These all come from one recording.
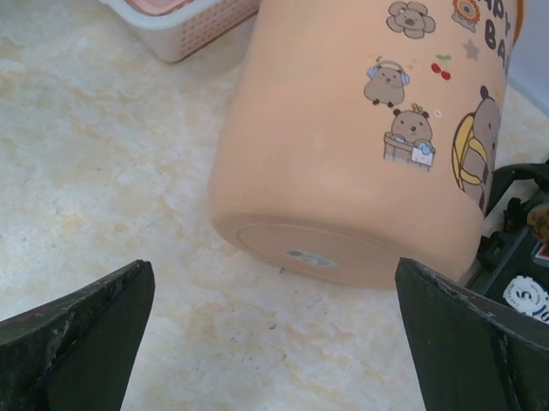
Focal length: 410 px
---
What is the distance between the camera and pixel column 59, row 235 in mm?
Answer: ~407 millimeters
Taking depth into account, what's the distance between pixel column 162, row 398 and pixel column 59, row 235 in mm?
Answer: ~187 millimeters
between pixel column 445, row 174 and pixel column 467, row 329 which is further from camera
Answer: pixel column 445, row 174
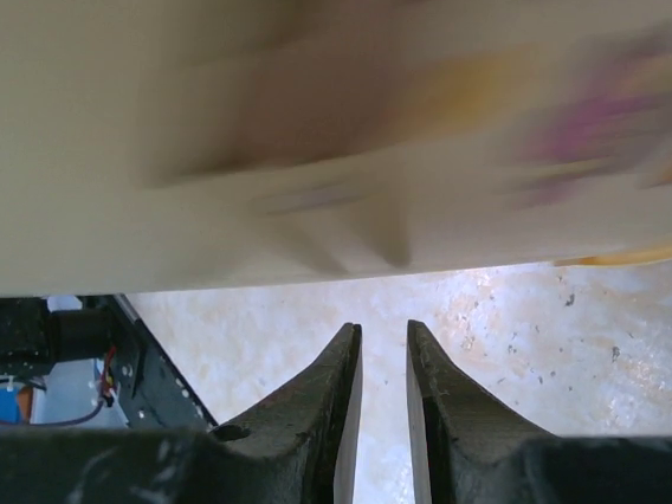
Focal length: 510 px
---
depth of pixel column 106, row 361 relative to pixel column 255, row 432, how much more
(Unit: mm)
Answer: ~578 millimeters
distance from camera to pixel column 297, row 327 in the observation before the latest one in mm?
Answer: ~397 millimeters
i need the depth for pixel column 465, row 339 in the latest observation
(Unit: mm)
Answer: ~267 millimeters
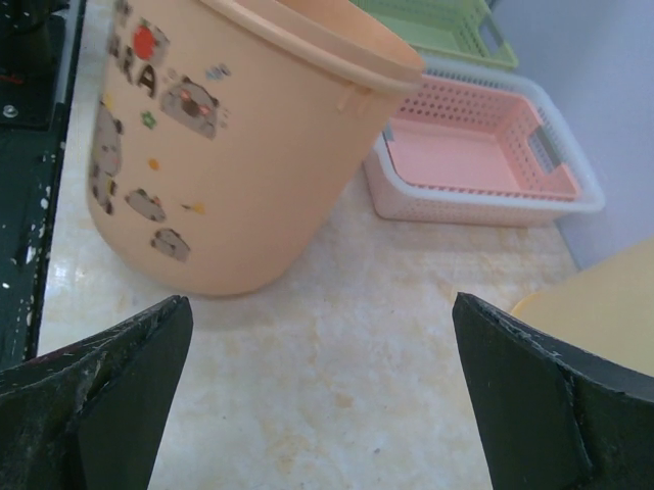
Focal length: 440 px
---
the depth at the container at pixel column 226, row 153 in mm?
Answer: ~301 millimeters
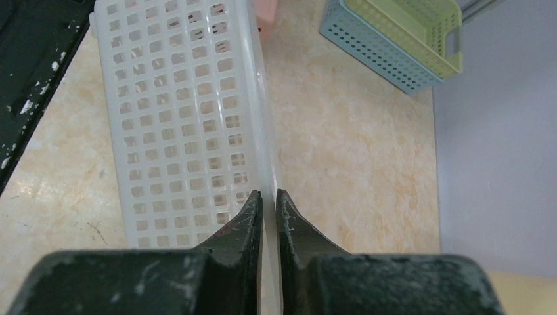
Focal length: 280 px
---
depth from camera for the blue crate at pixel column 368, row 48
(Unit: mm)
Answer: ~573 millimeters
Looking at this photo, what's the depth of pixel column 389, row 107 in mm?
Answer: ~625 millimeters
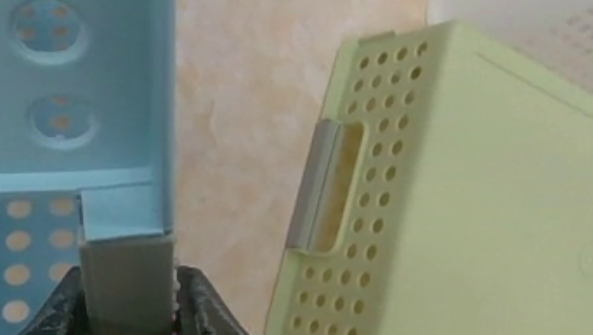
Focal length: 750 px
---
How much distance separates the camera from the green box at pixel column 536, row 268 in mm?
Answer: ~439 millimeters
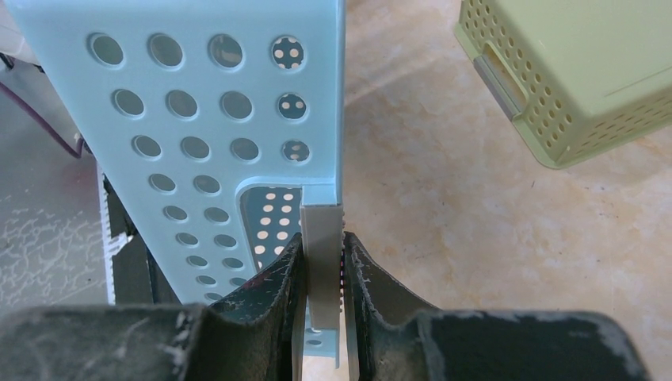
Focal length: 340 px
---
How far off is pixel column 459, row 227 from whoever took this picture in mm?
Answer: ~332 millimeters
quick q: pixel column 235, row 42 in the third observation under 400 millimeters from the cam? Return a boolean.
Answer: true
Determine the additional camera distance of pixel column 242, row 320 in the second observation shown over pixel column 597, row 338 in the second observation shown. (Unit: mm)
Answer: ~230 millimeters
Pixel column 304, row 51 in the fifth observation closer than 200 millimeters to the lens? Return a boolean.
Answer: false
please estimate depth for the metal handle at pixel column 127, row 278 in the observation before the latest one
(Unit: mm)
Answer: ~112 millimeters
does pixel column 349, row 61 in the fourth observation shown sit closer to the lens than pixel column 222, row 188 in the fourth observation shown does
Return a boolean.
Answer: false
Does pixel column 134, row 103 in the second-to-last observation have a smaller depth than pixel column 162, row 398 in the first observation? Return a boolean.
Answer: true
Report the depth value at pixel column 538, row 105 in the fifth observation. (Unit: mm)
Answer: ~449 millimeters
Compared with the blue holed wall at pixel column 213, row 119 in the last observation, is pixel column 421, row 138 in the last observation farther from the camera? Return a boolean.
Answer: true
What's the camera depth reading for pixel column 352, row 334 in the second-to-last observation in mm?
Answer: ~395 millimeters
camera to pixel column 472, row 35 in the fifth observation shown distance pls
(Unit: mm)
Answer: ~425 millimeters
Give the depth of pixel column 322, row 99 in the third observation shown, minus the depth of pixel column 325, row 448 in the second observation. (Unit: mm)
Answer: 208 millimeters
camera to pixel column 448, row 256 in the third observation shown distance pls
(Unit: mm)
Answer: ~599 millimeters
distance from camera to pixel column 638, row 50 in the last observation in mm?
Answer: ~253 millimeters
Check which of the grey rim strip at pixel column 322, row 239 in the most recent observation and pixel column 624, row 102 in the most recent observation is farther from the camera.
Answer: pixel column 624, row 102 in the most recent observation
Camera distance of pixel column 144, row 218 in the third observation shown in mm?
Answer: ~352 millimeters
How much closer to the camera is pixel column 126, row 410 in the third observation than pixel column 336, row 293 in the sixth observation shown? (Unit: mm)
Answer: 31 millimeters
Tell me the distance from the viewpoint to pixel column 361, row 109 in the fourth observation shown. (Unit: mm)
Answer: ~579 millimeters
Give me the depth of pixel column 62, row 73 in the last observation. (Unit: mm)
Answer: ~100 millimeters
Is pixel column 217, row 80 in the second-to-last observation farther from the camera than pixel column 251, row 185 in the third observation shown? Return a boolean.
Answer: true
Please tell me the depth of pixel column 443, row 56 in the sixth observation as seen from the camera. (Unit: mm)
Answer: ~391 millimeters
